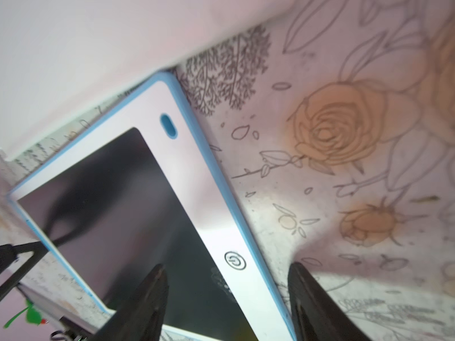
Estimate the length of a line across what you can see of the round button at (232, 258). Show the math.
Real span: about 1.3 cm
Edges: (225, 253), (245, 267)
Span in the image = sqrt((245 - 225)^2 + (267 - 253)^2) = 24 px
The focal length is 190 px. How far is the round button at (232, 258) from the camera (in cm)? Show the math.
Depth = focal length * real span / span in the image = 190 * 1.3 / 24 = 10.3 cm
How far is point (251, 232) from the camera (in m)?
0.09
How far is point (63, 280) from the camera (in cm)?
22.7
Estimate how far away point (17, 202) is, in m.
0.16
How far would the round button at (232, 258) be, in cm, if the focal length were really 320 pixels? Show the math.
Depth = focal length * real span / span in the image = 320 * 1.3 / 24 = 17.3 cm
